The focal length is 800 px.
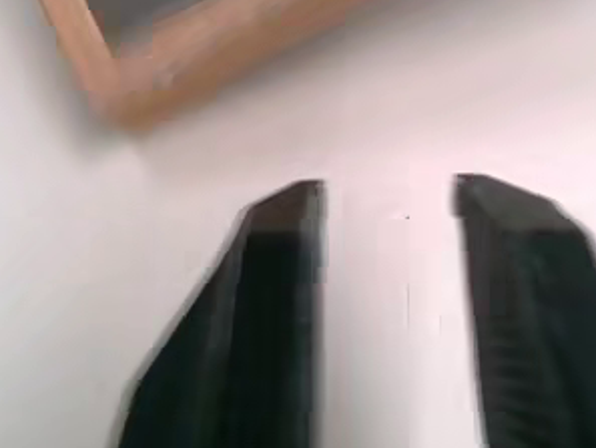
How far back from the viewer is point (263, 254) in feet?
0.260

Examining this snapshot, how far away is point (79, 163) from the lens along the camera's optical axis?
19.6cm

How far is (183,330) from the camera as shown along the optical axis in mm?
75

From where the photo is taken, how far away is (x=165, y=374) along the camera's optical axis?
7.2 cm

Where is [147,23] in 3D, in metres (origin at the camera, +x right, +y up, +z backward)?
(-0.033, 0.044, -0.171)

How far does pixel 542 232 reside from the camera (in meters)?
0.076

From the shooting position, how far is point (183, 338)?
7.5 cm

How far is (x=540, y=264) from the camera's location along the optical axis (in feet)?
0.238

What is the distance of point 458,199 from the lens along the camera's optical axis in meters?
0.098

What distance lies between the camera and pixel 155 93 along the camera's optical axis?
17.2 centimetres
